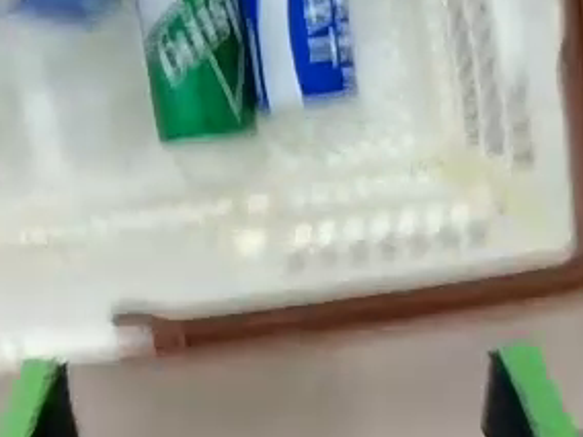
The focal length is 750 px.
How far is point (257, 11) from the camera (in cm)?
34.5
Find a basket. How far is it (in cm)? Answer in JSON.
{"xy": [530, 68], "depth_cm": 23.0}
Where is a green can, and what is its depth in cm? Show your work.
Pixel: (191, 17)
Endpoints: (140, 23), (238, 9)
Span in the image = √((238 − 140)² + (23 − 9)²) = 99 px
Actual span ≈ 5.0 cm
Depth = focal length × actual span / span in the image = 750 × 5.0 / 99 = 37.9 cm
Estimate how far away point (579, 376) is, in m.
0.43
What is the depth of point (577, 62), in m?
0.20
